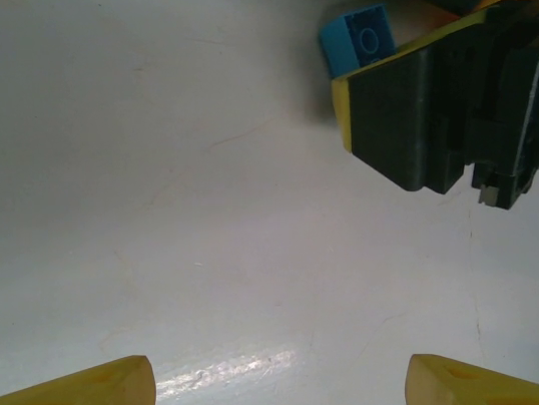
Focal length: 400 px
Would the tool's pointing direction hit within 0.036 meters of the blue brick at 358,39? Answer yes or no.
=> No.
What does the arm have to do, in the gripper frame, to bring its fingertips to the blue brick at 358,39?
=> Right: 0.042 meters, up: 0.072 meters, forward: 0.161 meters.
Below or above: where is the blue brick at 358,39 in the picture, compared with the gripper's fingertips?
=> Above.
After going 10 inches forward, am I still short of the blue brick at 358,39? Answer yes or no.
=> No.
